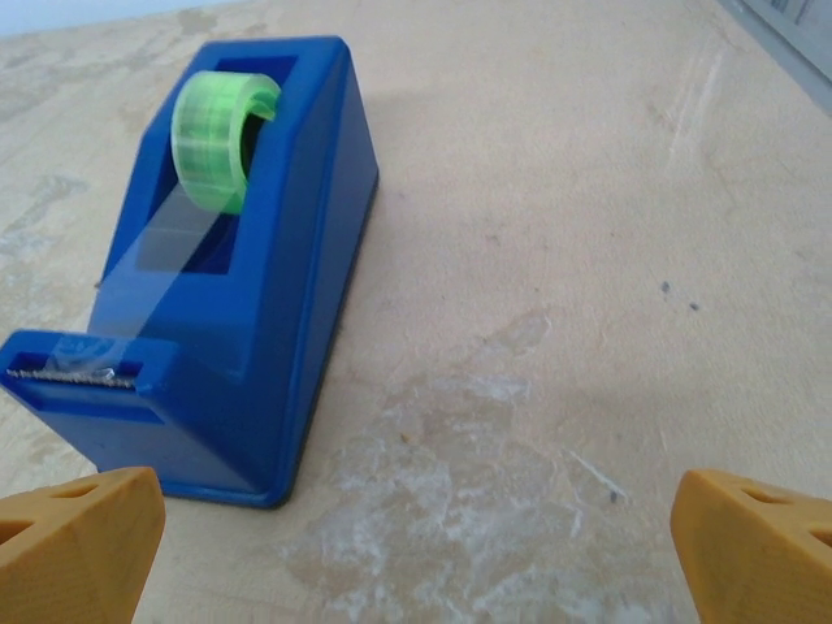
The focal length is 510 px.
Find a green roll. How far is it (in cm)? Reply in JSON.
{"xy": [221, 109], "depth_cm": 14.4}
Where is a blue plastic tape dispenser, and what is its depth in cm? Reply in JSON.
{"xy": [191, 377], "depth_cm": 11.4}
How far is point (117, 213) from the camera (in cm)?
24.4
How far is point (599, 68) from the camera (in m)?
0.27
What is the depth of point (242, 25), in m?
0.35
